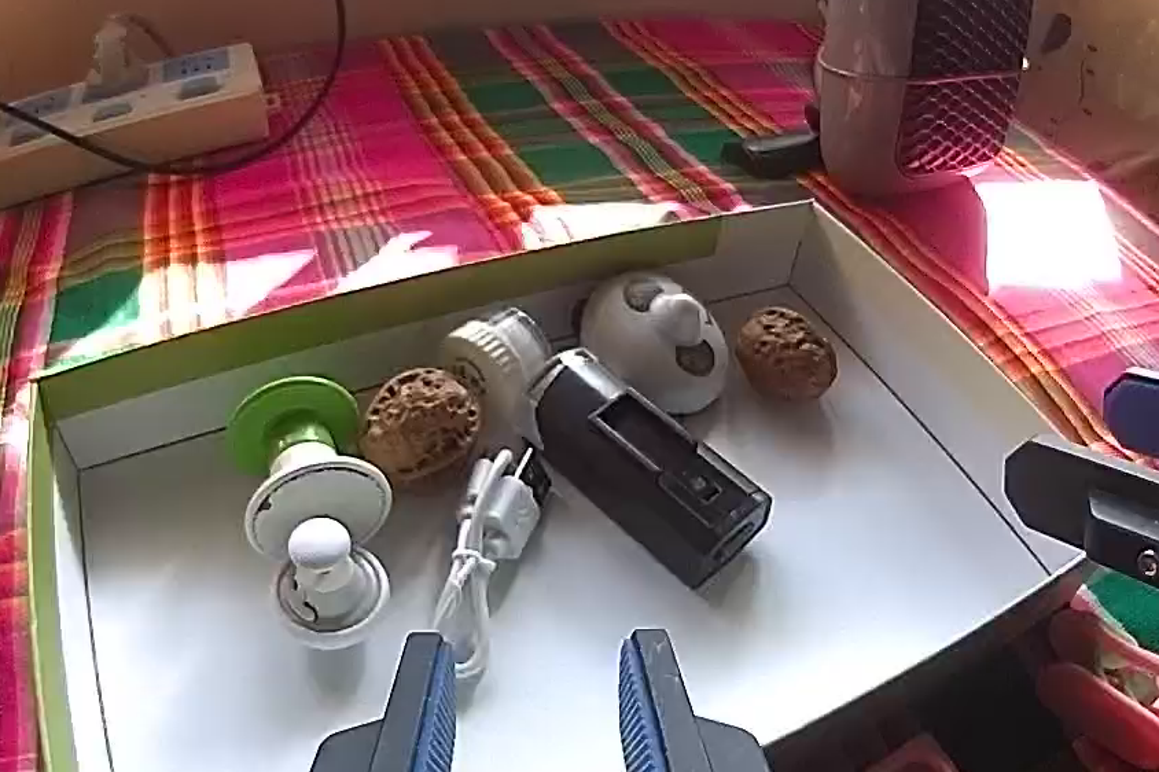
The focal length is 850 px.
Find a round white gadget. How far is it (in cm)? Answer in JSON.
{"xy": [658, 339], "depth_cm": 23.0}
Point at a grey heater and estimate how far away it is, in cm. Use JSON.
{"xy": [923, 44], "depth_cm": 27.9}
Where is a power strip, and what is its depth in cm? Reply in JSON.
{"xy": [51, 149], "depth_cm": 31.4}
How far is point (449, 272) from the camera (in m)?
0.223
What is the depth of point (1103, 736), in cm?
16.3
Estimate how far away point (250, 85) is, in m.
0.342
